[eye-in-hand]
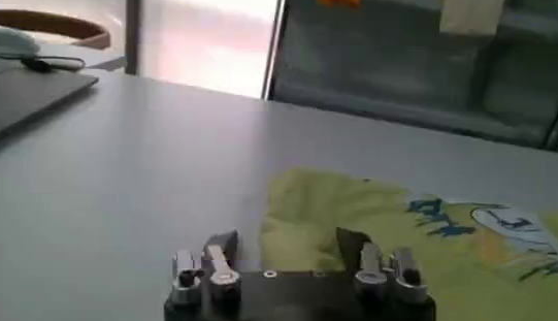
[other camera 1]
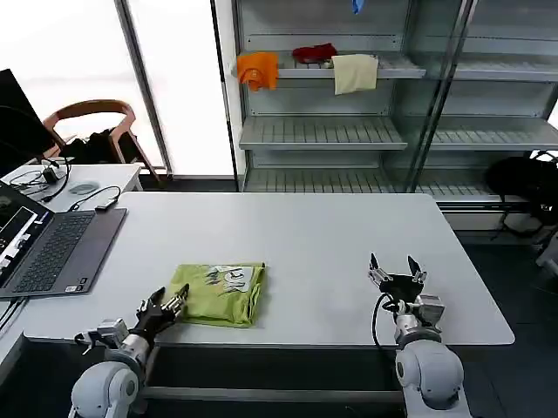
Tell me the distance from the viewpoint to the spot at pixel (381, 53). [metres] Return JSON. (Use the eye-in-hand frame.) {"estimate_m": 1.50}
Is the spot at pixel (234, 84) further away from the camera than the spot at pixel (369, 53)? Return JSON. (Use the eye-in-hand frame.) {"estimate": true}
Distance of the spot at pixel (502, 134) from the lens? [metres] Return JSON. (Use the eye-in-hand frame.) {"estimate_m": 1.27}
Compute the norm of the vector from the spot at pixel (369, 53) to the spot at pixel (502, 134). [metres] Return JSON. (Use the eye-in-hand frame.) {"estimate_m": 0.61}
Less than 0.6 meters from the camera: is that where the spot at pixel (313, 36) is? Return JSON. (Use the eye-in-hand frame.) {"estimate": false}
